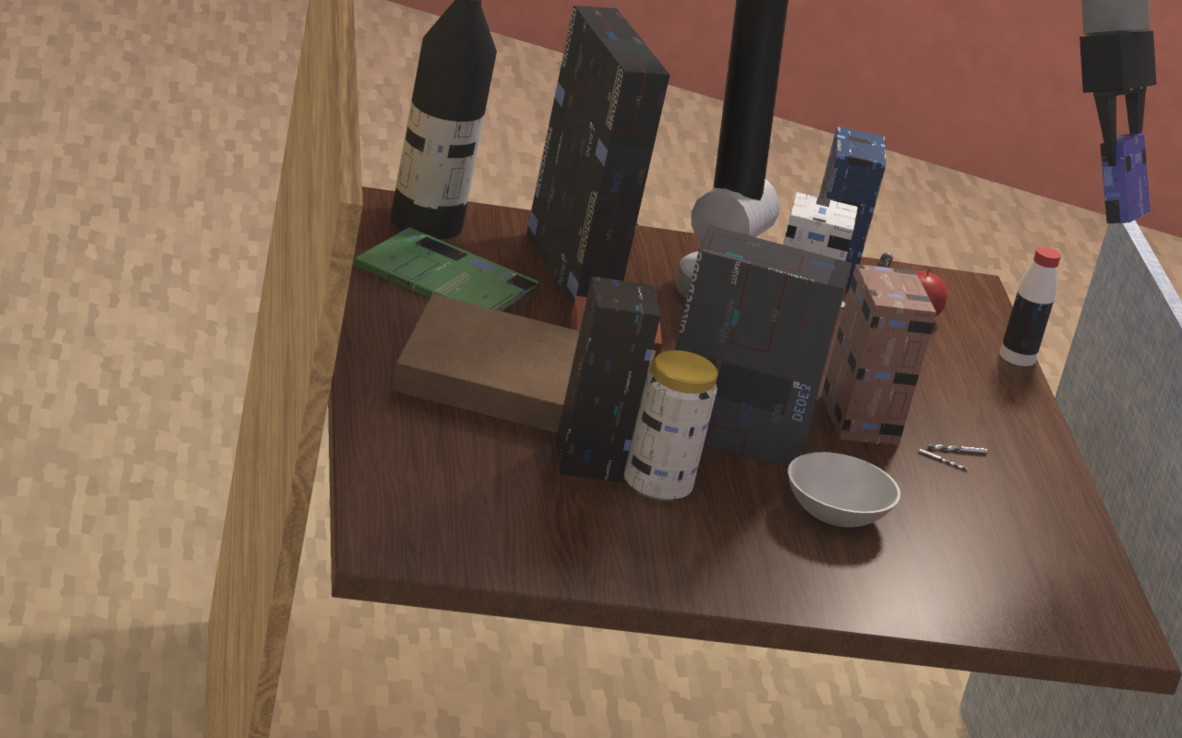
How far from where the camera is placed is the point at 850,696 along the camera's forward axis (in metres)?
4.038

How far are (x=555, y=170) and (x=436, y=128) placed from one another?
152 mm

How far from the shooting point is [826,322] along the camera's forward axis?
3.094 metres

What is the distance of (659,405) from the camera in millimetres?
3009

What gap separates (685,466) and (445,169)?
602mm

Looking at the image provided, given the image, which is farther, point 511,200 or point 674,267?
point 511,200

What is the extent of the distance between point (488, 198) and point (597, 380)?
225.2cm

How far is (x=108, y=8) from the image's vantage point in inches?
223.06

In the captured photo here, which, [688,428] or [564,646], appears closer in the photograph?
[688,428]

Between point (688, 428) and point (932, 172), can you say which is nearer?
point (688, 428)

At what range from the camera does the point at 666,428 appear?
3.016 meters

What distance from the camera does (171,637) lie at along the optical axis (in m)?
3.843

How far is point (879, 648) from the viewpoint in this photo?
291.6 cm

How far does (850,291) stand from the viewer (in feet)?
10.737

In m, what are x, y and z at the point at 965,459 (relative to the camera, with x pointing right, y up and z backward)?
(0.417, -0.101, -3.275)

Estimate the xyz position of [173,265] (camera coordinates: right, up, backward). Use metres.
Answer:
(-0.679, 0.169, -4.775)

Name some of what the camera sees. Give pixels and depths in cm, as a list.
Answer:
- bowl [842,489]: 314.1 cm

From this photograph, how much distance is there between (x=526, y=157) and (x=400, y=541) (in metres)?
2.605
